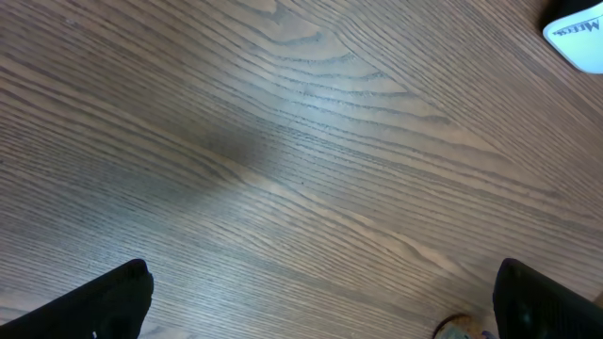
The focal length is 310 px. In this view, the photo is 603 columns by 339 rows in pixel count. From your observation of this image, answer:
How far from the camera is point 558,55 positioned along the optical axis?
11.89 inches

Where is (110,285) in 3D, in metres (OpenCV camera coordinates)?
(-0.048, 0.028, 0.075)

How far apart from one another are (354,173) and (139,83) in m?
0.186

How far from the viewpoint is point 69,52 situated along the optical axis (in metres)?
0.203

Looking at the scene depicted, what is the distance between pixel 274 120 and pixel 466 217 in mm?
229

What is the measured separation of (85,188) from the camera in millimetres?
225

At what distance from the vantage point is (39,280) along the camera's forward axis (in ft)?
0.765

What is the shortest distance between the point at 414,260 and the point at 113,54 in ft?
1.056

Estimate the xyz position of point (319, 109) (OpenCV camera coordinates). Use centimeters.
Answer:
(1.3, -5.0, 25.5)

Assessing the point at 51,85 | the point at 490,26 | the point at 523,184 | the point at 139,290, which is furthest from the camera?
the point at 523,184

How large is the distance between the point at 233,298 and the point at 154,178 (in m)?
0.129

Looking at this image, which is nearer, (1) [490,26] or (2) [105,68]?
(2) [105,68]

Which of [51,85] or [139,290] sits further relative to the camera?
[51,85]

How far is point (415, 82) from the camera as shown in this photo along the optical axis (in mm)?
270

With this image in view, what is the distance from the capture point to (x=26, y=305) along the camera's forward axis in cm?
23.6

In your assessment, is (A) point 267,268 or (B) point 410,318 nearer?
(A) point 267,268

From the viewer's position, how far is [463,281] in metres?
0.345

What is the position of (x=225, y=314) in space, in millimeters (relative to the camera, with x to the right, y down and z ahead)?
(-72, 133, 281)

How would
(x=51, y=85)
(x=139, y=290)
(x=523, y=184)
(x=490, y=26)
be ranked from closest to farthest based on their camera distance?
(x=139, y=290), (x=51, y=85), (x=490, y=26), (x=523, y=184)

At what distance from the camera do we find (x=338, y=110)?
25.9cm

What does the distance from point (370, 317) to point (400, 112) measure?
0.707 ft

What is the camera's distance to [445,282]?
33.8 cm
